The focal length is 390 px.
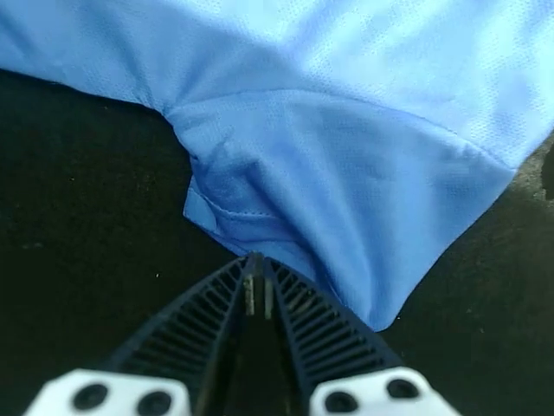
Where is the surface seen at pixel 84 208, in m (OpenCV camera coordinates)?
(-0.089, 0.003, 0.185)

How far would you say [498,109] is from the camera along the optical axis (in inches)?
5.77

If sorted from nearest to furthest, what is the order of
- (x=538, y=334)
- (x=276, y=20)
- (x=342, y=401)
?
(x=342, y=401) < (x=276, y=20) < (x=538, y=334)

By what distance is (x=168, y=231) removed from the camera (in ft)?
0.62

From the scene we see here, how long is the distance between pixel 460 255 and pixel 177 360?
151mm

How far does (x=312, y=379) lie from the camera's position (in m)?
0.08

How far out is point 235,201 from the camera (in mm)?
161

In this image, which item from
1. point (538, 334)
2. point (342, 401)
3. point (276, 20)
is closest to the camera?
point (342, 401)

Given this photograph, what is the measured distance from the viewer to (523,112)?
0.479 ft

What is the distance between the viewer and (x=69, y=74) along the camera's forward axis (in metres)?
0.16

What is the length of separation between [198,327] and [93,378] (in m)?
0.03

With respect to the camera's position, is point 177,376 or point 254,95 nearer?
point 177,376

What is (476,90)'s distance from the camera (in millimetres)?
146

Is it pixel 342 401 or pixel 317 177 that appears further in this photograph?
pixel 317 177

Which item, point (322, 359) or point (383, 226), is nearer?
point (322, 359)

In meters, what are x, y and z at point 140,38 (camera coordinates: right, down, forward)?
(-0.049, -0.061, 0.147)

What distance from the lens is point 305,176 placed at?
15.1 centimetres

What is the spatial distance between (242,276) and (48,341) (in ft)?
0.51

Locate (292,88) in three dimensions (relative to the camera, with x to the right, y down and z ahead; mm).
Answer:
(7, -42, 145)

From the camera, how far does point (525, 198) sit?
0.18m

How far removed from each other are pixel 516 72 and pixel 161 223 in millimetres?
160

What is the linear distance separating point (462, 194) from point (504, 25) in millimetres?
63

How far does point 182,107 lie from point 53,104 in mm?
61
